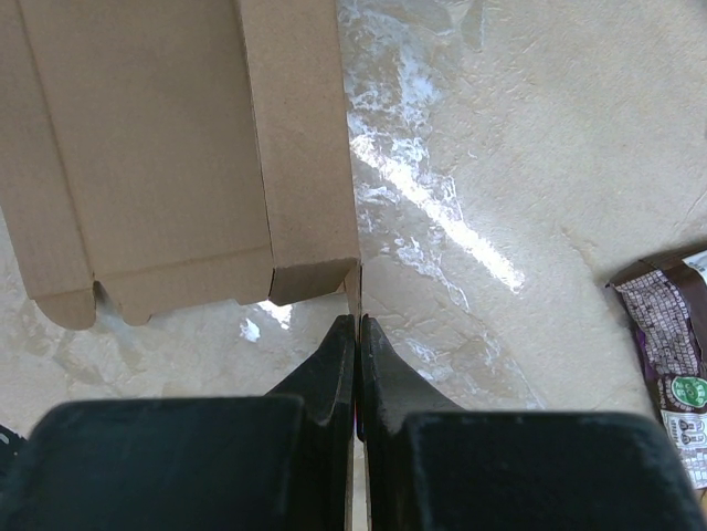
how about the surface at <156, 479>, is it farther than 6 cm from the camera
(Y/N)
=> N.
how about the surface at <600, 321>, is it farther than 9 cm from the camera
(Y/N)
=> Y.
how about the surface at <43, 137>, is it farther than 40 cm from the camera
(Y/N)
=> N.
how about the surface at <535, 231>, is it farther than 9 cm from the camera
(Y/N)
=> Y.
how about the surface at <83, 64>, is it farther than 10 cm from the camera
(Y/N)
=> Y.
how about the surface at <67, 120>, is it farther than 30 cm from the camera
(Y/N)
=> N.
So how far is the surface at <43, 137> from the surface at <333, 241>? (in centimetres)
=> 15.1 cm or so.
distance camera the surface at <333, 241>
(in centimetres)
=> It's roughly 11.2 cm from the lens.
